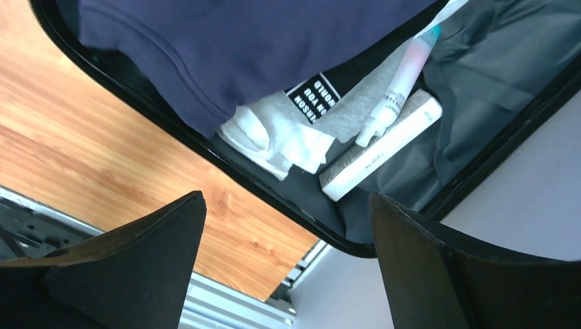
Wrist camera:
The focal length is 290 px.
Is the distance from the camera to the navy garment at x=240, y=48 greater than the distance to the white box at x=380, y=154?
No.

Is the distance from the camera to the spot at x=153, y=153 greater than the distance to the spot at x=99, y=264?
Yes.

Is the distance from the camera to the tube at x=404, y=75 greater than the distance to the spot at x=253, y=210?
No.

Is the distance from the camera to the spot at x=447, y=184 greater than the distance to the spot at x=131, y=310?
Yes.

